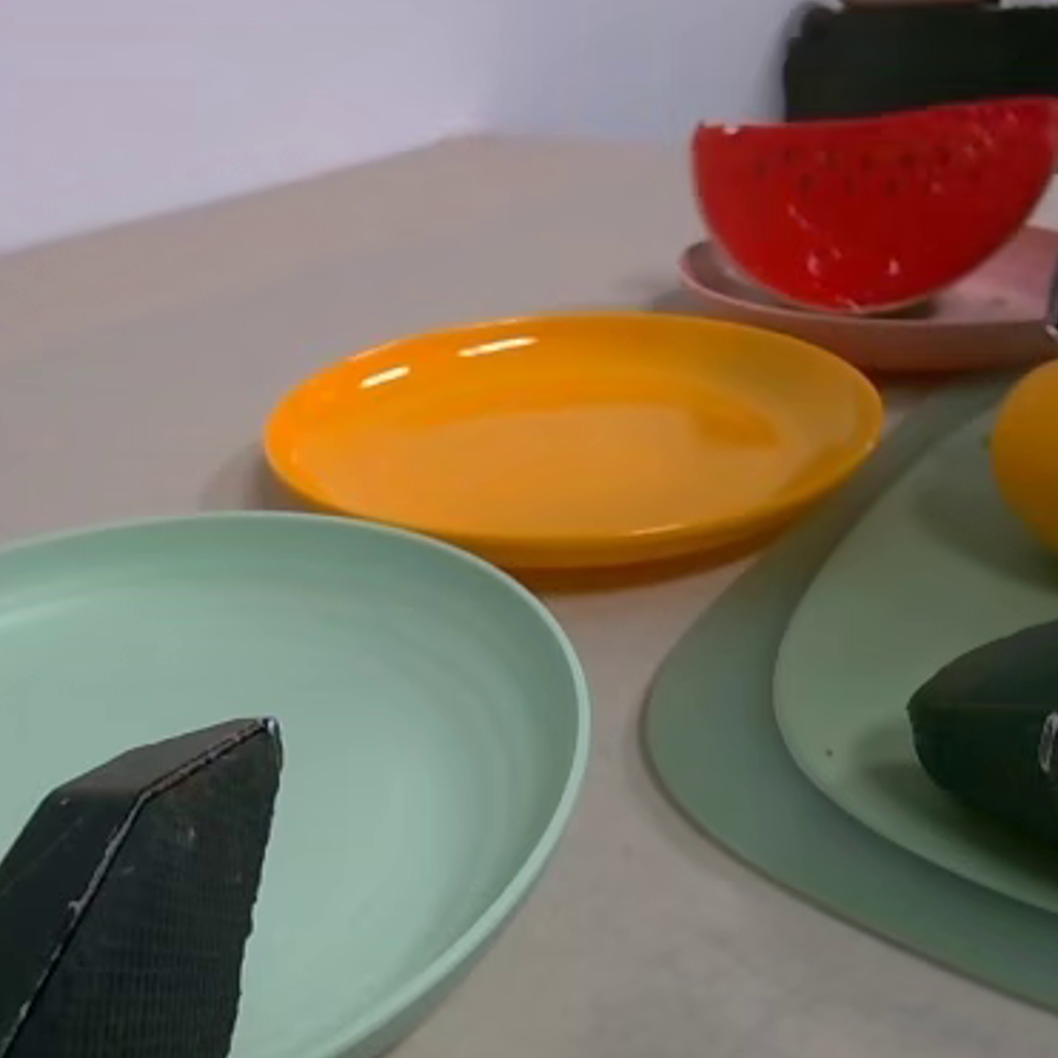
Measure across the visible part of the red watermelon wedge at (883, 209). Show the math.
Real size: about 13.4 cm
Edges: (708, 226), (1043, 195)
Apparent size = sqrt((1043 - 708)^2 + (226 - 195)^2) = 336 px
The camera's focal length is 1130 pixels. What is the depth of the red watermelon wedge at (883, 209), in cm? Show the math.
Distance = focal length * real size / apparent size = 1130 * 13.4 / 336 = 45.1 cm
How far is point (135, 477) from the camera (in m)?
0.37
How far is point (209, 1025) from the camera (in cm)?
8.3
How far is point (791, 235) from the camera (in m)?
0.47
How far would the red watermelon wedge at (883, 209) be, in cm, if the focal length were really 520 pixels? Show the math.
Distance = focal length * real size / apparent size = 520 * 13.4 / 336 = 20.7 cm
